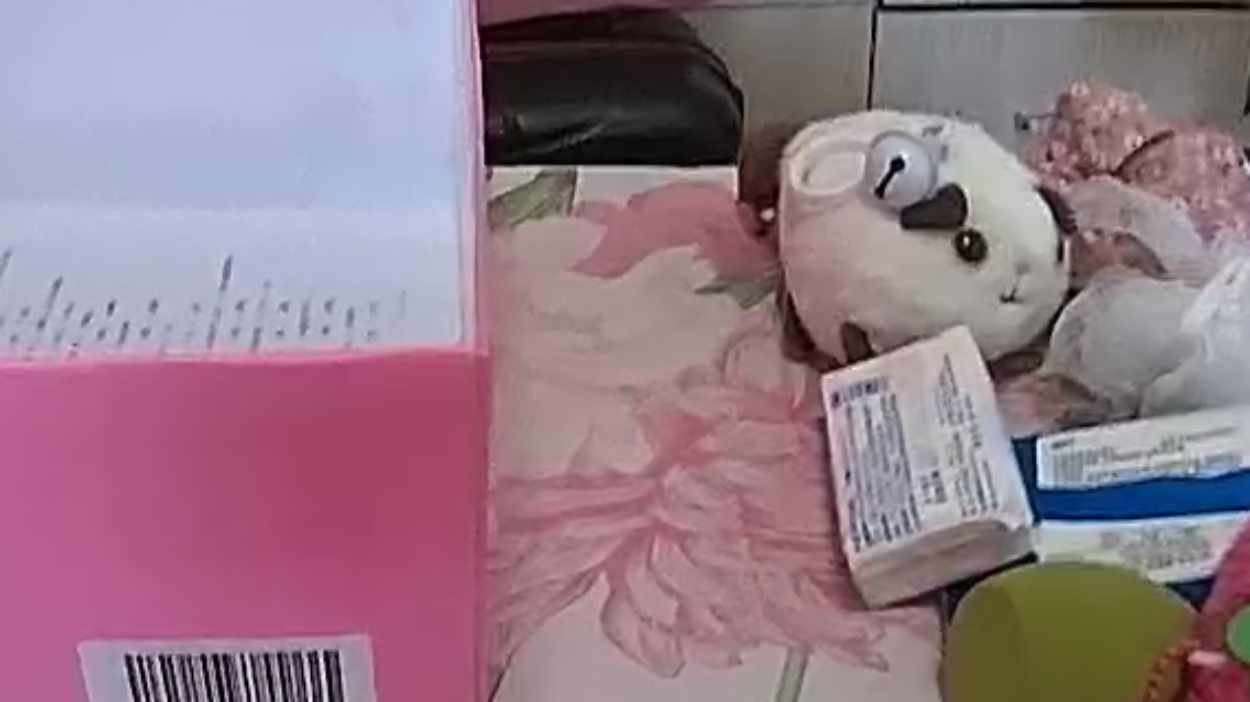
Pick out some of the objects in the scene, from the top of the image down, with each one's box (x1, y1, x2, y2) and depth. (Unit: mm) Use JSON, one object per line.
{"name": "white plush toy", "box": [772, 112, 1070, 365], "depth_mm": 417}
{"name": "small white box", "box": [825, 328, 1034, 607], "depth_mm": 357}

